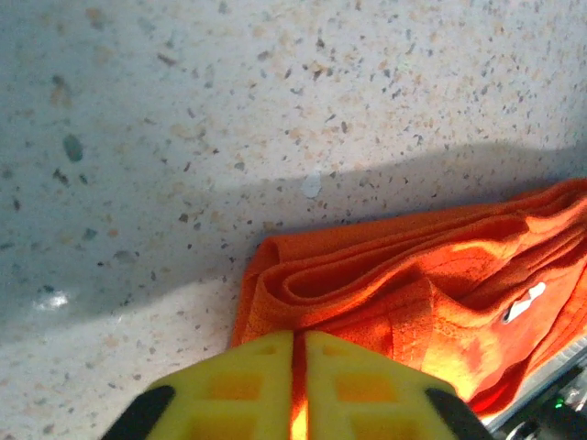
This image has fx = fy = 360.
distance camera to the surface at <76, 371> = 9 cm
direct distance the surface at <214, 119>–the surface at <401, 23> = 6 cm
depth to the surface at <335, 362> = 7 cm
